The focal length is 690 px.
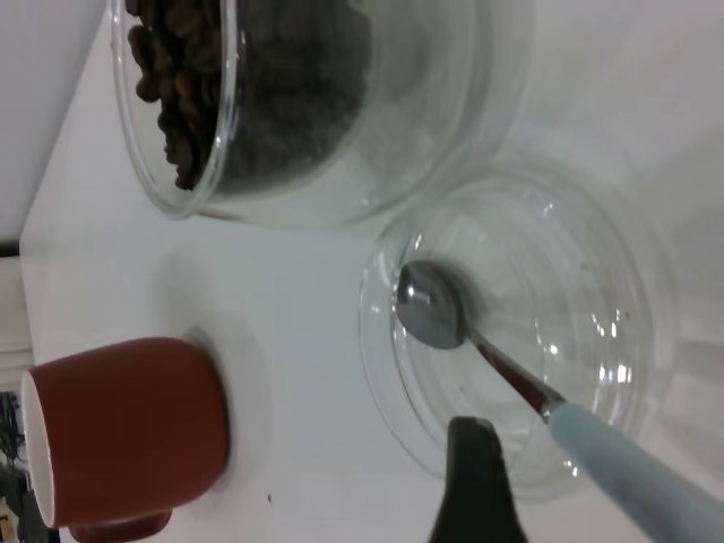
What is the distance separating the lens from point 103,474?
1.061 ft

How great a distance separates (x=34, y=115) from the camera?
2.033 feet

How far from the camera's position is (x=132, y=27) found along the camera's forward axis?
7.72 inches

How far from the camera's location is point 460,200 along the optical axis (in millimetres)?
201

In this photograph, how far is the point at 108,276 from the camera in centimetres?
54.6

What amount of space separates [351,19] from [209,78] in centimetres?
4.0

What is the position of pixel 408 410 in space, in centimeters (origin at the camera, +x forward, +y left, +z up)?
(23.3, -1.8, -4.5)

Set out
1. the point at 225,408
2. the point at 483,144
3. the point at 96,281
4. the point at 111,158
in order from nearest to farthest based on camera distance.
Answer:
the point at 483,144 < the point at 225,408 < the point at 111,158 < the point at 96,281

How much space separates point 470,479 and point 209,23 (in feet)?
0.409

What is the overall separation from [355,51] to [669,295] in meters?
0.092

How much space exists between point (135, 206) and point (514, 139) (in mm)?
345

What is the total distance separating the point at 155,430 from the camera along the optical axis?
0.337 meters

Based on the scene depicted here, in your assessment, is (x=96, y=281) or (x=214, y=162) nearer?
(x=214, y=162)

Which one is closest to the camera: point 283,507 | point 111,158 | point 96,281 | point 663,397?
point 663,397

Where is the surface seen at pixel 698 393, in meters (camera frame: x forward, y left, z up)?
(0.147, -0.072, -0.024)

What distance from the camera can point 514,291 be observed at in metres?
0.187

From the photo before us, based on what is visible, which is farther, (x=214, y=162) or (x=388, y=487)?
(x=388, y=487)

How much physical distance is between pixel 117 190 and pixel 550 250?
0.398m

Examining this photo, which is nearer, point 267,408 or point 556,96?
point 556,96

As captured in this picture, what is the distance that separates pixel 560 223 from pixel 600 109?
0.094 feet

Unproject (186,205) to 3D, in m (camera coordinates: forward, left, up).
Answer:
(0.175, 0.043, 0.018)

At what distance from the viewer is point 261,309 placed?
0.320 m

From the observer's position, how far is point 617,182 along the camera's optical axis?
0.158m
